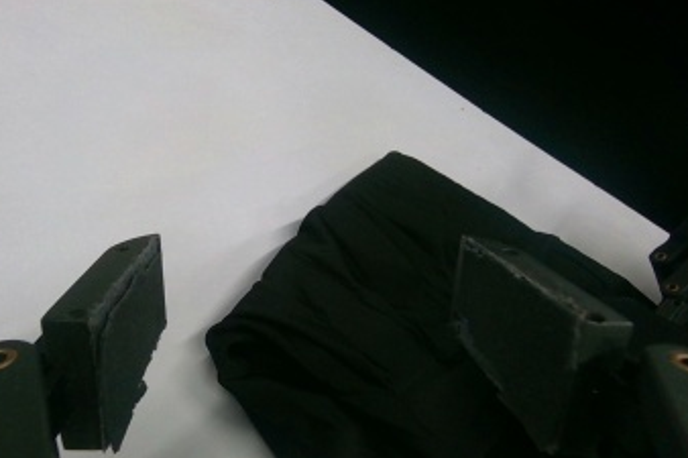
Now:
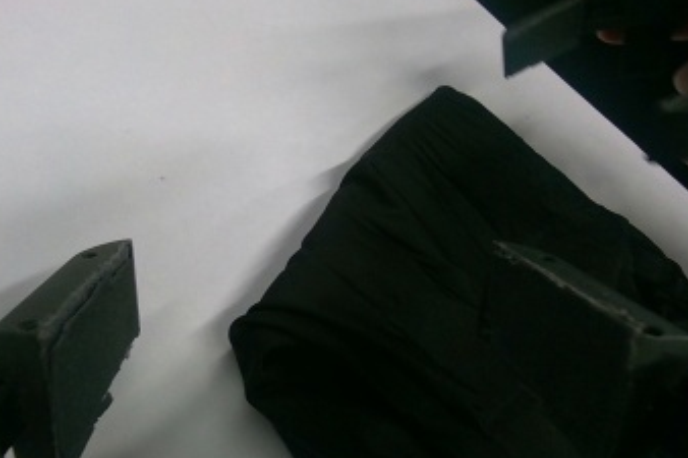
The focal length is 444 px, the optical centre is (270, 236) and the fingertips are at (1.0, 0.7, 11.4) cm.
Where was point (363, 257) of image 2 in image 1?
[309, 285]
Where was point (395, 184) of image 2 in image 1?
[339, 230]
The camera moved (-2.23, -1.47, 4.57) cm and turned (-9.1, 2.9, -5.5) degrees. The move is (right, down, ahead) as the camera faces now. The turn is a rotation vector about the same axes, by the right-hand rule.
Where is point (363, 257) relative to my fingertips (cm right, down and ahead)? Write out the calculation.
In image 1: (309, 285)
Lens distortion: small
Without the rotation = (309, 285) rotated by (9.1, -2.9, 5.5) degrees = (285, 217)
Shift in x = 285 − 363 = -78 px
Pixels from centre = 285 − 270 = 15 px
Depth = (focal length × move right − pixels from centre × move ahead) / shift = (444 × (-2.23) − 15 × 4.57) / (-78) = (-990.12 − 68.55) / (-78) = -1058.67 / (-78) = 13.6 cm
Right of the camera = (x − centre x) × depth / focal length = (363 − 270) × 13.6 / 444 = 2.8 cm
Down from the camera = (y − centre y) × depth / focal length = (257 − 236) × 13.6 / 444 = 0.6 cm
From the fingertips = (right, down, depth) − fingertips = (2.8, 0.6, 13.6) − (1.0, 0.7, 11.4) = (1.8, -0.1, 2.2) cm
Between the fingers? no
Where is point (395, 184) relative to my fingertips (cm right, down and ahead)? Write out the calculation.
In image 1: (339, 230)
Lens distortion: small
Without the rotation = (339, 230) rotated by (9.1, -2.9, 5.5) degrees = (321, 165)
Shift in x = 321 − 395 = -74 px
Pixels from centre = 321 − 270 = 51 px
Depth = (focal length × move right − pixels from centre × move ahead) / shift = (444 × (-2.23) − 51 × 4.57) / (-74) = (-990.12 − 233.07) / (-74) = -1223.19 / (-74) = 16.5 cm
Right of the camera = (x − centre x) × depth / focal length = (395 − 270) × 16.5 / 444 = 4.6 cm
Down from the camera = (y − centre y) × depth / focal length = (184 − 236) × 16.5 / 444 = -1.9 cm
From the fingertips = (right, down, depth) − fingertips = (4.6, -1.9, 16.5) − (1.0, 0.7, 11.4) = (3.6, -2.6, 5.1) cm
Between the fingers? no
